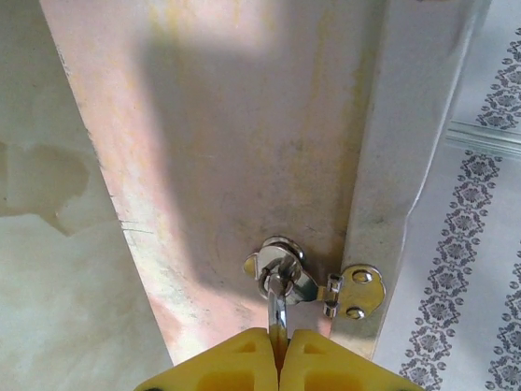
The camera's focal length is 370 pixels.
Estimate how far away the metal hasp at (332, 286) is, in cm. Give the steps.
True size ≈ 3.6 cm
Edge pixels: (248, 258), (381, 302)
Size in pixels = sqrt((381 - 248)^2 + (302 - 258)^2) = 140 px
Distance = focal length * true size / size in pixels = 370 * 3.6 / 140 = 9.5 cm
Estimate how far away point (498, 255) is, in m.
0.678
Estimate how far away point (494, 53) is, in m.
0.568
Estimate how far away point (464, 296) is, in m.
0.669
